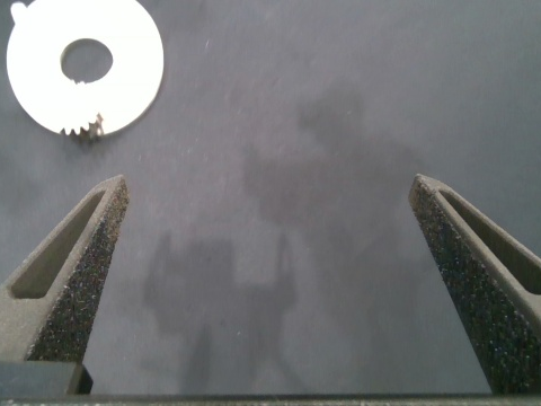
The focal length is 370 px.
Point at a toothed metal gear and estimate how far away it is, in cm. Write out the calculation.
Pixel: (80, 108)
Edges: (8, 69), (162, 69)
Apparent size = 162 − 8 = 154 px
Actual size ≈ 13.7 cm
Depth = focal length × actual size ÷ apparent size = 370 × 13.7 ÷ 154 = 32.9 cm
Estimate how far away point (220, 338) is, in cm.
32.3
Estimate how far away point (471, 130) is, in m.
0.351
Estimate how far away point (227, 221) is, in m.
0.332
